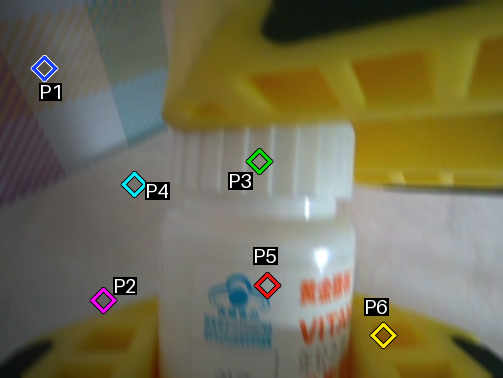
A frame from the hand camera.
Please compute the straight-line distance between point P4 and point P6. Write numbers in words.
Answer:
Thirty-four centimetres.
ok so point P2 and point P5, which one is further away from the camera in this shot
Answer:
Point P2.
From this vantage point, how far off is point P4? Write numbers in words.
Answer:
Thirty-seven centimetres.
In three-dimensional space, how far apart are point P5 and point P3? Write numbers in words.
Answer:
Two centimetres.
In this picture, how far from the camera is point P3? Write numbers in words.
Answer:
Five centimetres.
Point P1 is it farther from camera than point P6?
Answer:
Yes.
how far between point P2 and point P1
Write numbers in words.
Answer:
Twenty-four centimetres.
